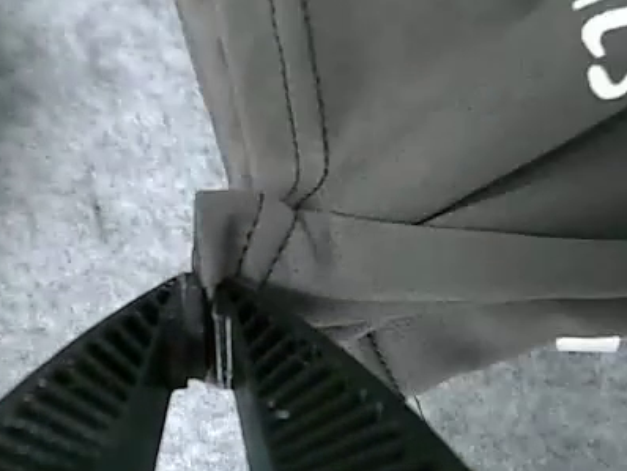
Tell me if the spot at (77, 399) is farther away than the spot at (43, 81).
no
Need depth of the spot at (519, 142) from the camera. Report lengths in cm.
14.7 cm
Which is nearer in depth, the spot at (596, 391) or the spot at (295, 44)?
the spot at (295, 44)
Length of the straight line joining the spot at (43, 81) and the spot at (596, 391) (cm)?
15.0 cm
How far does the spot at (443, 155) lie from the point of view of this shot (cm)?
14.6 cm
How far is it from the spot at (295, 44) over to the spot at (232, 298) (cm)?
5.1 cm
